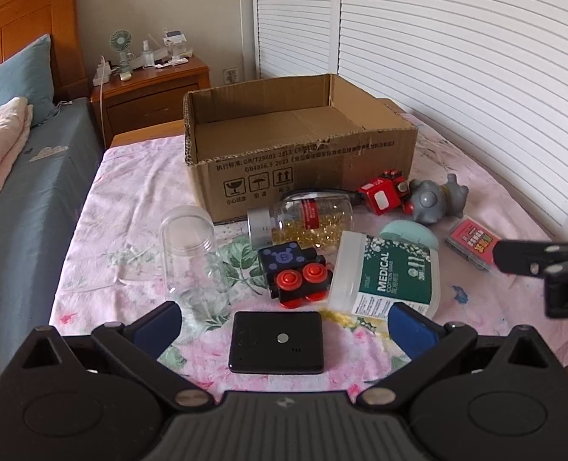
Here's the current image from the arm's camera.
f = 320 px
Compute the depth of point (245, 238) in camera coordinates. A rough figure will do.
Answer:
about 311 millimeters
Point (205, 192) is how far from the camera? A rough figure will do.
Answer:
about 293 millimeters
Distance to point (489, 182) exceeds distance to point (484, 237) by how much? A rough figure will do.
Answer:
about 76 millimeters
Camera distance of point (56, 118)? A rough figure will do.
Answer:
about 867 millimeters
